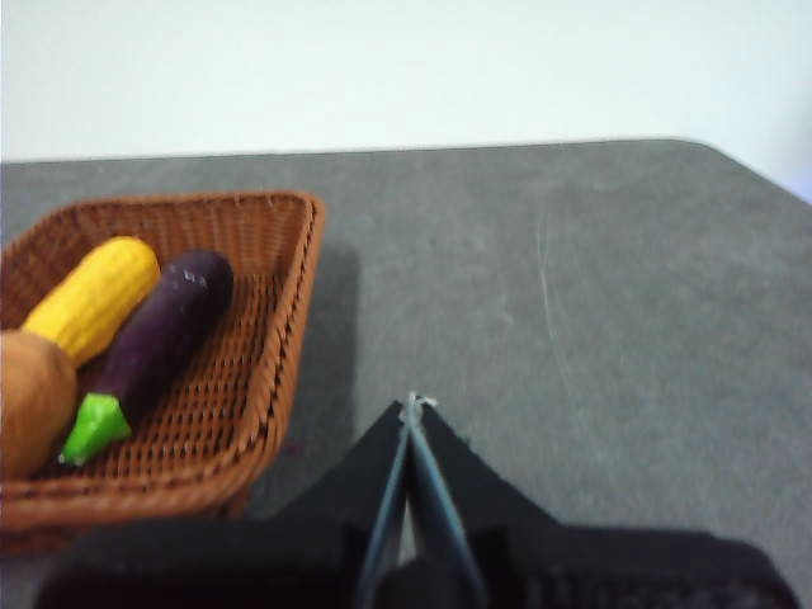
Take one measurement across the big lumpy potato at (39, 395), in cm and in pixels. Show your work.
True size ≈ 5.7 cm
Endpoints: (39, 338), (39, 467)
Apparent size = 467 - 338 = 129 px
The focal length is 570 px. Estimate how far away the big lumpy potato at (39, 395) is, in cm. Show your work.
Depth = focal length · true size / apparent size = 570 · 5.7 / 129 = 25.2 cm
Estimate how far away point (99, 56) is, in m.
0.649
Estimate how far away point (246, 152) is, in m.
0.719
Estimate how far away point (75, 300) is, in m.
0.320
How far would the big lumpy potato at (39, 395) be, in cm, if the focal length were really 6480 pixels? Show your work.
Depth = focal length · true size / apparent size = 6480 · 5.7 / 129 = 286.3 cm
